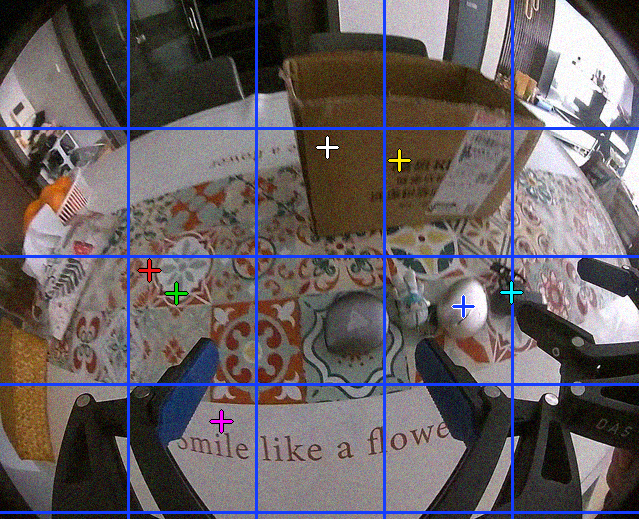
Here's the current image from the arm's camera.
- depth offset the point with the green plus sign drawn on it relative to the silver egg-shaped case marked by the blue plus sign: 65 mm
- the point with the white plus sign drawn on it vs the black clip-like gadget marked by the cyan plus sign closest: The point with the white plus sign drawn on it
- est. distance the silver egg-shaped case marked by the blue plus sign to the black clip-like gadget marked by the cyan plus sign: 69 mm
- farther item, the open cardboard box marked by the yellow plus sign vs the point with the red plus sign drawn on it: The point with the red plus sign drawn on it
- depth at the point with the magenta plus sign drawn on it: 189 mm
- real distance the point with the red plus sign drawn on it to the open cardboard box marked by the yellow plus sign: 314 mm
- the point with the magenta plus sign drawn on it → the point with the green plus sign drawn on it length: 152 mm
